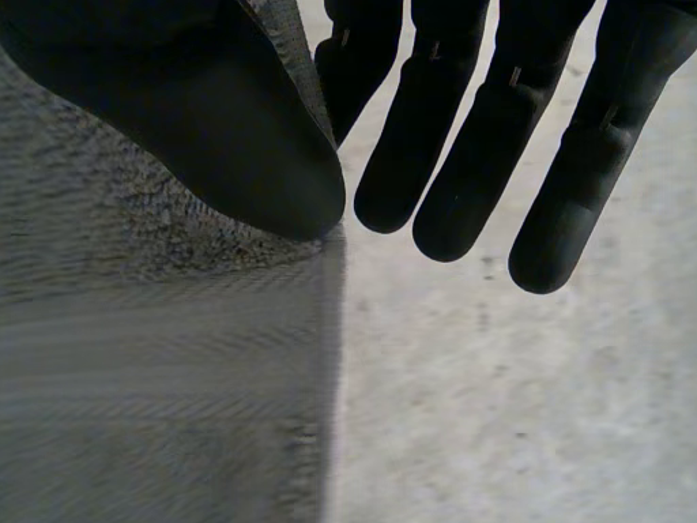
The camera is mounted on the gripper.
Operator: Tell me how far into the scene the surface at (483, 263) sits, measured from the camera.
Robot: About 699 mm.
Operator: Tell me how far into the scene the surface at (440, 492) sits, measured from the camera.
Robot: About 674 mm.
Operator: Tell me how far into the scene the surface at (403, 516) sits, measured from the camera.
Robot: About 653 mm.
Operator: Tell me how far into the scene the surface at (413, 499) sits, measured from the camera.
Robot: About 658 mm.
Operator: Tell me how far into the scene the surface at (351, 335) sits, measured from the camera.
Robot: About 629 mm.
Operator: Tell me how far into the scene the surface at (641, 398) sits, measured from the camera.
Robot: About 819 mm.
